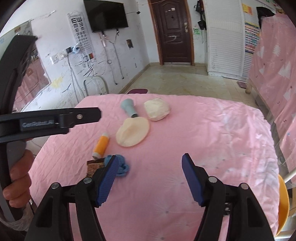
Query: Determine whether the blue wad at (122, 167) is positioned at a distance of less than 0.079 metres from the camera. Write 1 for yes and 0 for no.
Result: 0
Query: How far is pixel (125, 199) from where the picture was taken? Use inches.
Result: 5.3
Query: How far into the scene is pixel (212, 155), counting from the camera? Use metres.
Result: 0.154
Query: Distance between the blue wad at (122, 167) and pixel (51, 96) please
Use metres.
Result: 1.127
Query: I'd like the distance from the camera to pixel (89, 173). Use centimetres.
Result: 15.7
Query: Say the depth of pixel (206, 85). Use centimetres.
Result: 177.5
